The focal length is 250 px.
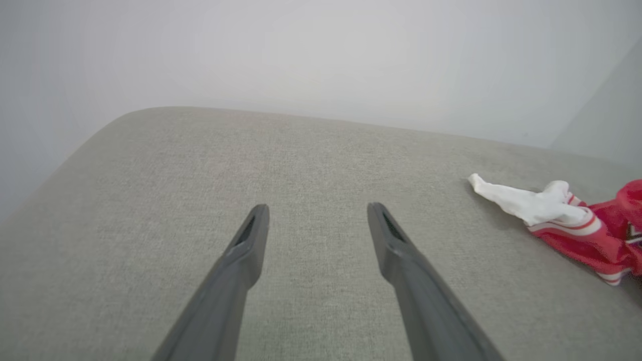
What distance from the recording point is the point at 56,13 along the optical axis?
361 millimetres

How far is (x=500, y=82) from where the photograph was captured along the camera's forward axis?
1.605ft

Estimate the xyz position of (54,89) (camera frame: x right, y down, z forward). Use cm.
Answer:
(-50.8, -16.0, 44.2)

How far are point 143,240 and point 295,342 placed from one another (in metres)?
0.146

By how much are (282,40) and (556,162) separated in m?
0.463

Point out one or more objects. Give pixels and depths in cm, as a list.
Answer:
- pale wall [321, 50]: 44.0 cm

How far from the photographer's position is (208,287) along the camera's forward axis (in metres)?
0.065

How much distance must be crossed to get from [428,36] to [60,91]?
69.8cm

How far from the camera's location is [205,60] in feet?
1.467

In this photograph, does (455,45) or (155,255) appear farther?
(455,45)

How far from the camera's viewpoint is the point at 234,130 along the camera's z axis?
1.024 ft

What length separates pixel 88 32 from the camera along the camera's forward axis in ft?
1.275

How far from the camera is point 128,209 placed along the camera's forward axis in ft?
0.715

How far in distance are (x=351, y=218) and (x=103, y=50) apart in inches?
20.33

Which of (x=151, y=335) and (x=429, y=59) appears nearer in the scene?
(x=151, y=335)

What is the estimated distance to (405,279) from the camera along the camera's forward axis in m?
0.070

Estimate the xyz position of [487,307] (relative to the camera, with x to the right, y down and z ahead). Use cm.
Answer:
(13.2, 10.6, 18.6)

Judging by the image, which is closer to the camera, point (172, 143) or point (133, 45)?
point (172, 143)
